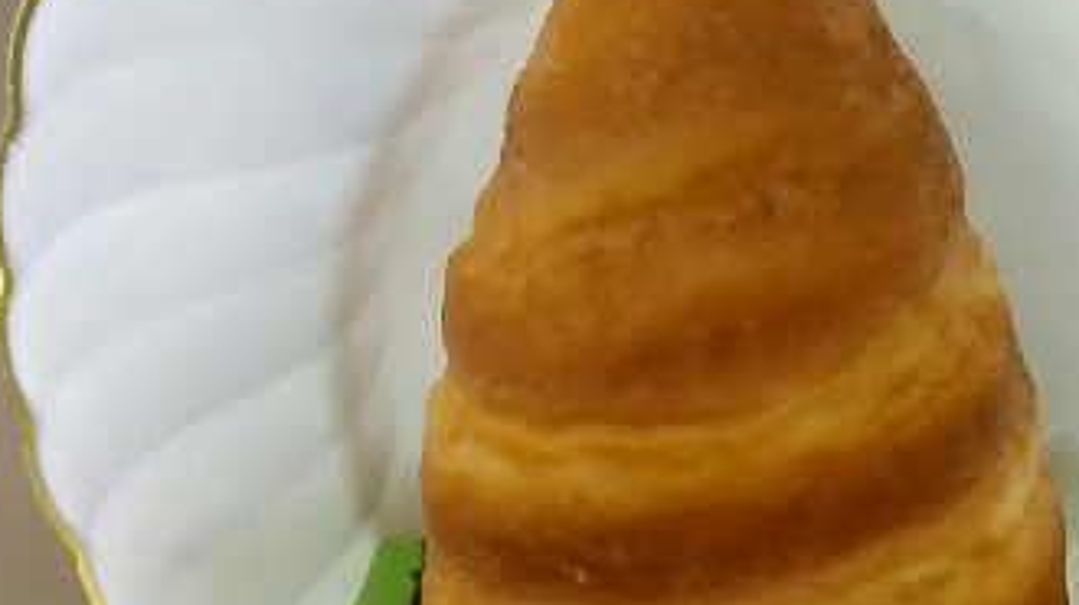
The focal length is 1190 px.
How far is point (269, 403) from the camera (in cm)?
13.1
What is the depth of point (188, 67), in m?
0.112
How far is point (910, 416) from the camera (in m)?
0.101
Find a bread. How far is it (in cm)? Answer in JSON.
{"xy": [730, 479], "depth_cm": 10.0}
